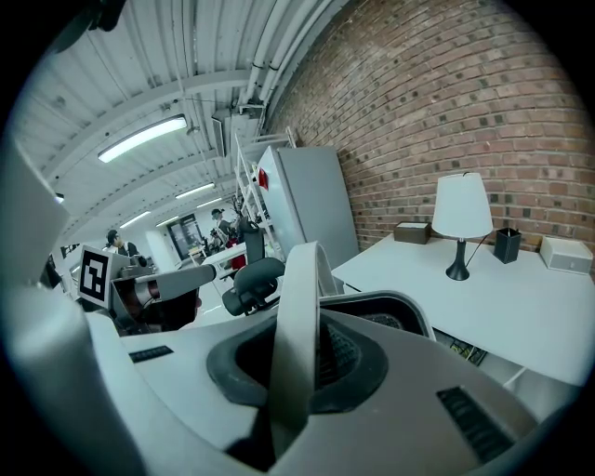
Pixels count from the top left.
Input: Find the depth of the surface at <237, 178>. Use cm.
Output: Depth: 207.1 cm.
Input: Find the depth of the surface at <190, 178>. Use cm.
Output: Depth: 309.7 cm.
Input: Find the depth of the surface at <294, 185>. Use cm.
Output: Depth: 87.3 cm.
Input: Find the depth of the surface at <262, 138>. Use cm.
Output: Depth: 126.3 cm.
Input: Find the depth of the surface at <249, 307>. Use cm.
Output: Depth: 119.3 cm.
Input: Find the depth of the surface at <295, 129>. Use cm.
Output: Depth: 139.8 cm.
